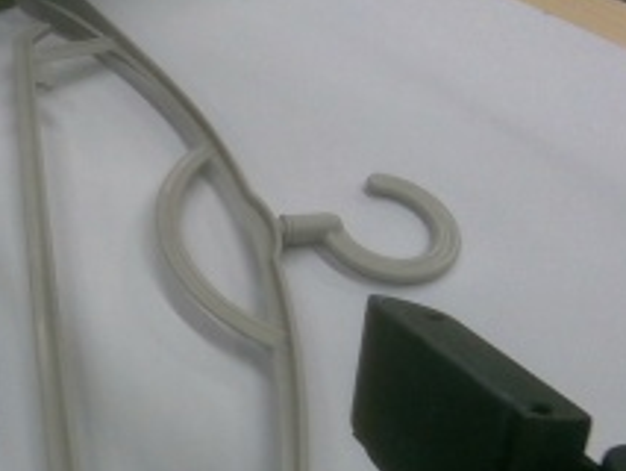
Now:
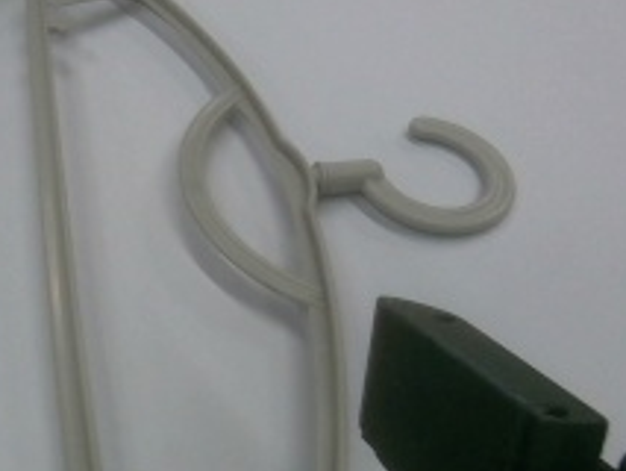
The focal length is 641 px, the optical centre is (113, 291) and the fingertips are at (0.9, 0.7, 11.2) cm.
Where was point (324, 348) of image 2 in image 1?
[287, 388]
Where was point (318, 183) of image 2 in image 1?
[283, 234]
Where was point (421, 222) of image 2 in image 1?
[376, 271]
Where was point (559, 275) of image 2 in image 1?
[500, 321]
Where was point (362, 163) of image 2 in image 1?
[323, 216]
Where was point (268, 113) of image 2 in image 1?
[238, 167]
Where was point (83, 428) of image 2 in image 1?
[67, 461]
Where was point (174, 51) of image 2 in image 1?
[152, 106]
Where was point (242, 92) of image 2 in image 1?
[215, 147]
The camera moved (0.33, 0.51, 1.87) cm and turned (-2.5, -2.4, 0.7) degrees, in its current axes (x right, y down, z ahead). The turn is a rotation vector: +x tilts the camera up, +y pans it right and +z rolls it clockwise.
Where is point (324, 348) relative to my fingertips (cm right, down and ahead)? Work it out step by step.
Match in image 1: (287, 388)
Lens distortion: small, but the point shifts too little to triangulate reliably
Estimated depth ~ 22.2 cm
Right of the camera = (x - centre x) * depth / focal length = (324 - 113) * 22.2 / 641 = 7.3 cm
Down from the camera = (y - centre y) * depth / focal length = (348 - 291) * 22.2 / 641 = 2.0 cm
From the fingertips = (right, down, depth) - fingertips = (7.3, 2.0, 22.2) - (0.9, 0.7, 11.2) = (6.4, 1.3, 11.0) cm
Between the fingers? no
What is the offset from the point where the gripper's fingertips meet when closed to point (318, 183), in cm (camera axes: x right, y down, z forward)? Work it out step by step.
Match in image 1: (283, 234)
Lens distortion: small, but the point shifts too little to triangulate reliably
Estimated depth ~ 25.5 cm
Right of the camera = (x - centre x) * depth / focal length = (318 - 113) * 25.5 / 641 = 8.2 cm
Down from the camera = (y - centre y) * depth / focal length = (183 - 291) * 25.5 / 641 = -4.3 cm
From the fingertips = (right, down, depth) - fingertips = (8.2, -4.3, 25.5) - (0.9, 0.7, 11.2) = (7.3, -5.0, 14.3) cm
Between the fingers? no
